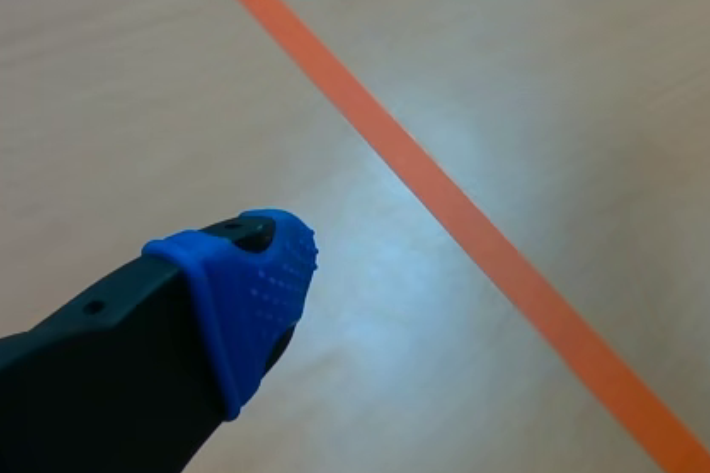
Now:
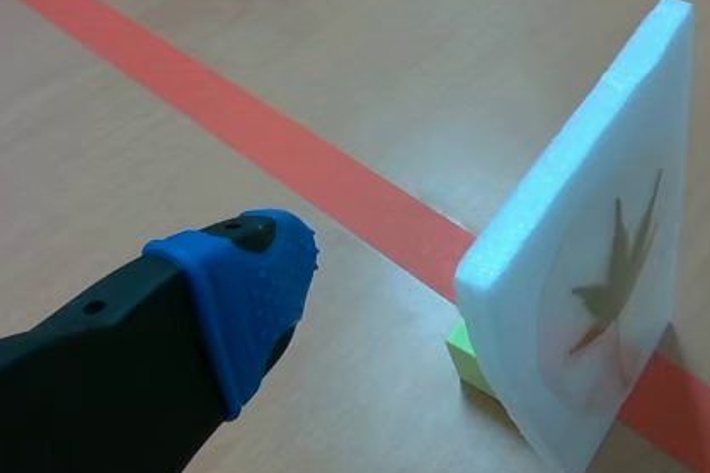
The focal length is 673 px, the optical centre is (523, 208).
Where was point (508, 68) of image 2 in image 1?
[459, 51]
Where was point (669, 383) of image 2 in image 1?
[488, 231]
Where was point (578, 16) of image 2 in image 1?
[511, 31]
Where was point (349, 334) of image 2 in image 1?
[332, 166]
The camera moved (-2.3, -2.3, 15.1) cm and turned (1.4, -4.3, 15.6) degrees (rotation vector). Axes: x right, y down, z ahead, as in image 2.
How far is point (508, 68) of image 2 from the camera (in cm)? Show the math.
Match in image 1: (459, 51)
Lens distortion: small
Without the rotation = (459, 51) rotated by (-1.4, 4.3, -15.6) degrees = (472, 85)
Disparity in x = 472 - 508 = -36 px
Pixels from centre = 472 - 523 = -51 px
Depth = (focal length × move right - pixels from centre × move ahead) / disparity = (673 × (-2.3) - (-51) × 15.1) / (-36) = (-1547.9 - (-770.1)) / (-36) = -777.8 / (-36) = 21.6 cm
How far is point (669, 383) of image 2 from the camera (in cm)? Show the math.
Match in image 1: (488, 231)
Lens distortion: small
Without the rotation = (488, 231) rotated by (-1.4, 4.3, -15.6) degrees = (548, 249)
Disparity in y = 249 - 383 = -134 px
Pixels from centre = 249 - 208 = 41 px
Depth = (focal length × move down - pixels from centre × move ahead) / disparity = (673 × (-2.3) - 41 × 15.1) / (-134) = (-1547.9 - 619.1) / (-134) = -2167 / (-134) = 16.2 cm
